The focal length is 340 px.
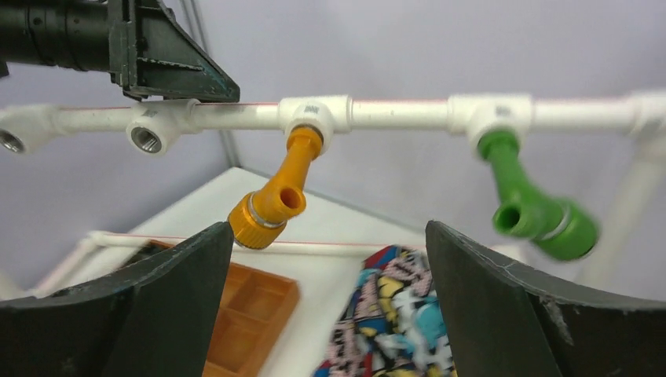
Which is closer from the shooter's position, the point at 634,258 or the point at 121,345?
the point at 121,345

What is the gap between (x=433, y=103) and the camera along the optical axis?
290mm

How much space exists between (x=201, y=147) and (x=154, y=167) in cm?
14.3

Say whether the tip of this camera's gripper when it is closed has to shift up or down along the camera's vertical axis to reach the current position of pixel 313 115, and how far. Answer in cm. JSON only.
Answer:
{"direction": "up", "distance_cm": 7.7}

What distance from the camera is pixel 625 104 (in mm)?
259

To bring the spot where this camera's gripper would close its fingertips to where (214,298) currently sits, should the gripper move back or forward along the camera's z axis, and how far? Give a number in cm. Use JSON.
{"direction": "back", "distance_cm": 2.5}

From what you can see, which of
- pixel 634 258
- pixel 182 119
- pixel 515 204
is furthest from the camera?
pixel 634 258

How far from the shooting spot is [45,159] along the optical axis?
66.5cm

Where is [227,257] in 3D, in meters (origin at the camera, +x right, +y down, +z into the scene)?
(-0.044, 0.028, 0.143)

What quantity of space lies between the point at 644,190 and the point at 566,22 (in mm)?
273

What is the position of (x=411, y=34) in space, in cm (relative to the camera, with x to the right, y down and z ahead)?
(13.2, -25.8, 55.9)

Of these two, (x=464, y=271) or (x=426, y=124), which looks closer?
(x=464, y=271)

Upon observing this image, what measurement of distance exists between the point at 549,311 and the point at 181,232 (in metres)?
0.83

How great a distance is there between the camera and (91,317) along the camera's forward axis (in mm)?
62

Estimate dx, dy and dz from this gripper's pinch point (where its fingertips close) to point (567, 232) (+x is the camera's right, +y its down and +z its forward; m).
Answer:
(0.138, 0.008, 0.045)

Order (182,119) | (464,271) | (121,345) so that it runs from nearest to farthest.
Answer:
(121,345) < (464,271) < (182,119)

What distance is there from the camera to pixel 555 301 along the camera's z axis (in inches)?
2.53

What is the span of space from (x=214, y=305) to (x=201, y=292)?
15 millimetres

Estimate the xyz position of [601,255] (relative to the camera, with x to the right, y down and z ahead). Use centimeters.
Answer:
(26.6, 6.5, 33.2)

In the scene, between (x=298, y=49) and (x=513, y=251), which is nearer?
(x=513, y=251)

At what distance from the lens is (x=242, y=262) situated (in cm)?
69.7

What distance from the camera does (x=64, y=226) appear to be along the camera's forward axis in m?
0.73

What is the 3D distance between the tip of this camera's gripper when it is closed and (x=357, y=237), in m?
0.59

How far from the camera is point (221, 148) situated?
39.99 inches

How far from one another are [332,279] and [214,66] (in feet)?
1.53

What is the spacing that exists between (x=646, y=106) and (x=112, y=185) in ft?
3.02

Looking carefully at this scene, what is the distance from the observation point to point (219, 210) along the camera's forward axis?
853 millimetres
